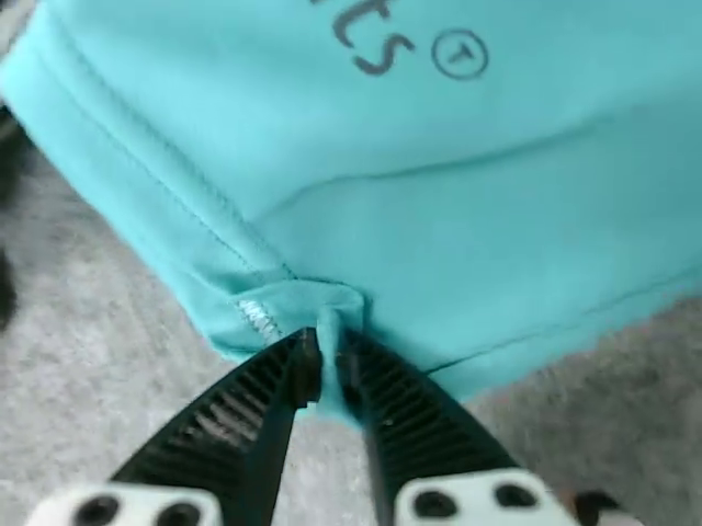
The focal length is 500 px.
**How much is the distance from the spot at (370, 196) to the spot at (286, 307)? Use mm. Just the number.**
37

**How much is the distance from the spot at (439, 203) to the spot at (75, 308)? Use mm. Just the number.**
109

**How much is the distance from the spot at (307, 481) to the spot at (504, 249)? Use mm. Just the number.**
98

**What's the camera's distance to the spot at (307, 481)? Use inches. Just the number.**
6.4

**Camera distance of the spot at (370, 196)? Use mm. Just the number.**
126

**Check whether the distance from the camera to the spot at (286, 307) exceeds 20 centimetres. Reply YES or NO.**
NO.

